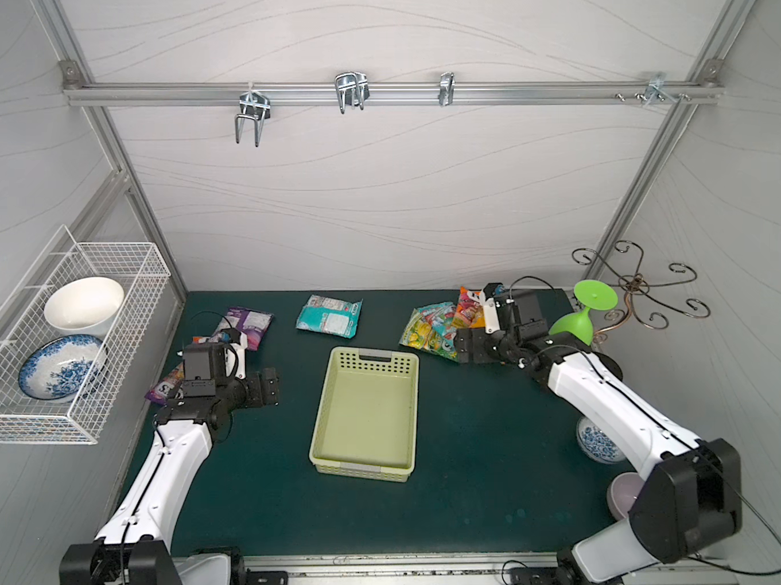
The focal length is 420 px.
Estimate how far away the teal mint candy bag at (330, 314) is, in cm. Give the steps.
Opposite edges: (300, 309), (359, 319)
True span ≈ 17.2 cm
Span in pixels = √((359 − 300)² + (319 − 309)²) = 60 px
Distance from the camera = focal length × true span ÷ span in pixels = 420 × 17.2 ÷ 60 = 120.4 cm
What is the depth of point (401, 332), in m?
1.148
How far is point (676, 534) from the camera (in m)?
0.438
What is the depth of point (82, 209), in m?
0.840
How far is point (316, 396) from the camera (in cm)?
92.4
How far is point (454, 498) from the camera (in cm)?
86.8
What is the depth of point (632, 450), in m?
0.491
